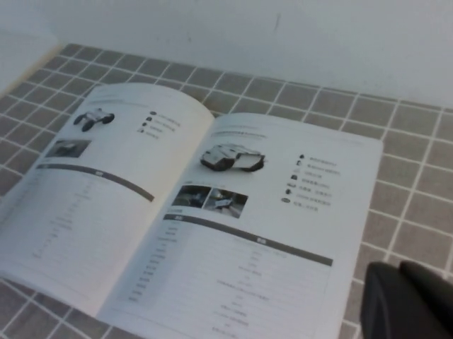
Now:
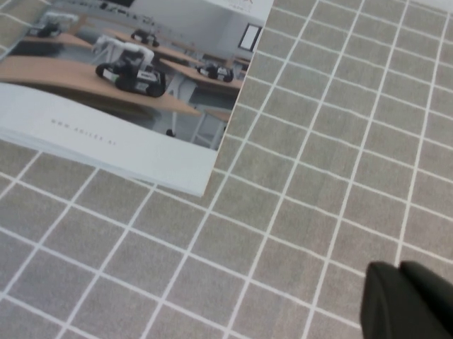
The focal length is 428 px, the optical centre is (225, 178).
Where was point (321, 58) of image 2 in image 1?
[442, 213]
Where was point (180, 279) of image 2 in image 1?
out of view
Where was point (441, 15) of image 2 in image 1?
out of view
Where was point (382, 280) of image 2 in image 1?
on the gripper
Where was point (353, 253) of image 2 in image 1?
out of view
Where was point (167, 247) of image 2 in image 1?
out of view
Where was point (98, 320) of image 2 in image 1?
out of view
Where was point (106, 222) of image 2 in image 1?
out of view
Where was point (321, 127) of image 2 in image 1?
hidden
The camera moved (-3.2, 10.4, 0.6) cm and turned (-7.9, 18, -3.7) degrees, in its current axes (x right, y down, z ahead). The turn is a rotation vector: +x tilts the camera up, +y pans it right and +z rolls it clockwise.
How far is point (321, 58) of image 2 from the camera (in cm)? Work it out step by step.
Match in image 1: (442, 213)
Lens distortion: small
With the camera's turn undone = (442, 213) rotated by (7.9, -18, 3.7) degrees = (291, 161)
Shift in y = 161 − 58 = 103 px
Pixels from centre = 161 − 178 = -17 px
Depth = (focal length × move down − pixels from centre × move ahead) / shift = (428 × 10.4 − (-17) × 0.6) / 103 = (4451.2 − (-10.2)) / 103 = 4461.4 / 103 = 43.3 cm
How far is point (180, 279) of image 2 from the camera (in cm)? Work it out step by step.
Match in image 1: out of view, so can't triangulate
Depth ≈ 29.9 cm
